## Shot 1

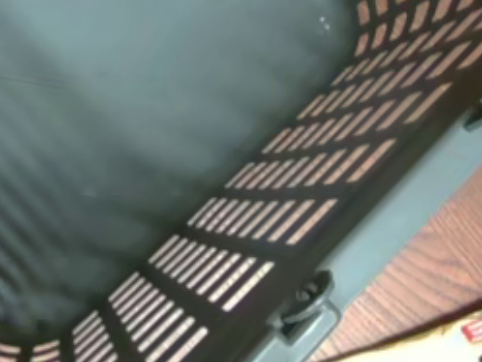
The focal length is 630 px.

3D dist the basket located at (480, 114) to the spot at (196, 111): 267 mm
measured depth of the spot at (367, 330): 506 mm
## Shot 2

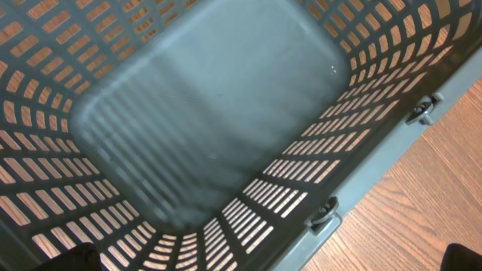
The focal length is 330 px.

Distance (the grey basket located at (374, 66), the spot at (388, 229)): 257 mm
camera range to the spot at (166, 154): 445 mm
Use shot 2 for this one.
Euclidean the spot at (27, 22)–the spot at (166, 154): 215 mm
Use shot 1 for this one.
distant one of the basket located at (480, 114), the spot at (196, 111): the spot at (196, 111)
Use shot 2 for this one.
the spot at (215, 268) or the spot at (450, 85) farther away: the spot at (215, 268)
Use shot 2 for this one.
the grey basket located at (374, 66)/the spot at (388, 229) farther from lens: the spot at (388, 229)
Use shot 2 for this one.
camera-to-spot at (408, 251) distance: 488 mm
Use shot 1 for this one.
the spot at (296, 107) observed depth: 476 mm
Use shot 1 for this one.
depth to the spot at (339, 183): 263 mm
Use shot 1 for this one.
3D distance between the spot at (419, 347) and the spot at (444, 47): 275 mm
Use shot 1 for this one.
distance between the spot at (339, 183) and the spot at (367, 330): 276 mm
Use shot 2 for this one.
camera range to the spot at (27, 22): 285 mm
